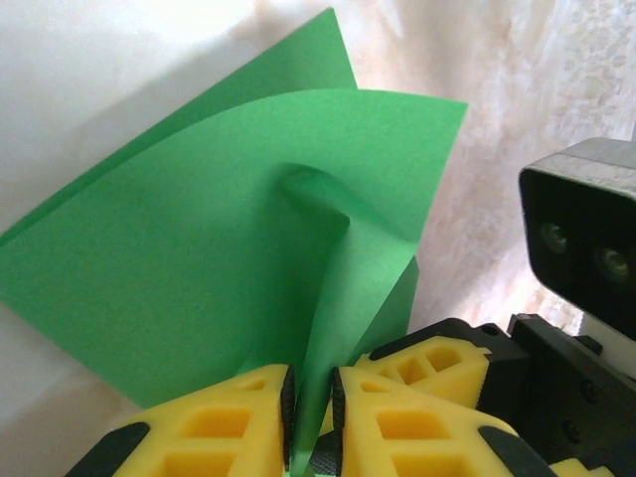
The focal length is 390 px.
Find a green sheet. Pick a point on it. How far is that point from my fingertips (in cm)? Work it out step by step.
Where the fingertips would meet: pixel (314, 384), depth ≈ 9.4 cm
Green sheet: pixel (245, 238), depth ≈ 8.3 cm
Forward = object depth - fingertip depth = 8.3 - 9.4 = -1.1 cm
Right of the fingertips ≈ -1.5 cm
Down from the fingertips ≈ -3.5 cm
Straight-line distance = √(forward² + right² + down²) = √((-1.1)² + (-1.5)² + (-3.5)²) = 4.0 cm
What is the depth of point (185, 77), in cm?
7.9
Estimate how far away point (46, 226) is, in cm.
6.4
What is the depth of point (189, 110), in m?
0.080
